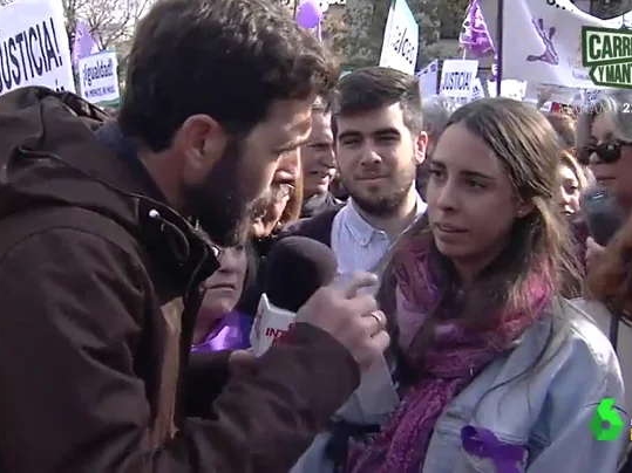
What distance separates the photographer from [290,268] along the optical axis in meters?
2.33

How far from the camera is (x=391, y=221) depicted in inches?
148

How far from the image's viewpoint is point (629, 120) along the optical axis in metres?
3.69

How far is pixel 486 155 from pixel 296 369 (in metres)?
1.06

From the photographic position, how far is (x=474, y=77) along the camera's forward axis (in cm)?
969

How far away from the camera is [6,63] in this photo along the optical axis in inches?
227

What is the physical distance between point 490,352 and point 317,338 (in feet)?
2.44

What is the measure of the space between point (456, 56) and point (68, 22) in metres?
13.0

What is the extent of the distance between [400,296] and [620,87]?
2343 millimetres

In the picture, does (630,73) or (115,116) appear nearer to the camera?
(115,116)

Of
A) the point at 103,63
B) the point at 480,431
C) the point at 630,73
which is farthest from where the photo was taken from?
the point at 103,63

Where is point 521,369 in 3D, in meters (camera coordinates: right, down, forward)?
(0.44, 0.29, 2.12)

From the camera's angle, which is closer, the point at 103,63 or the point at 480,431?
the point at 480,431

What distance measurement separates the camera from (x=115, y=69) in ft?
29.5

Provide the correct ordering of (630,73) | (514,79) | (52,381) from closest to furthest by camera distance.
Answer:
(52,381), (630,73), (514,79)

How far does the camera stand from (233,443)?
1383 mm

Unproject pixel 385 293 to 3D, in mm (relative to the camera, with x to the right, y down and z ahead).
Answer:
(172, 142, 2432)

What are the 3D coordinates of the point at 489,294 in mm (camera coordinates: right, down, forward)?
(396, 132, 2232)

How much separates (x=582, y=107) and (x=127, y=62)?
3.50 m

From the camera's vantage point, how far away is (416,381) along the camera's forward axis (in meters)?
2.27

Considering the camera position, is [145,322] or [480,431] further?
[480,431]

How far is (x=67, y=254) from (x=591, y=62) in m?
3.61

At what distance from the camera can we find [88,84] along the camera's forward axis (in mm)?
9397
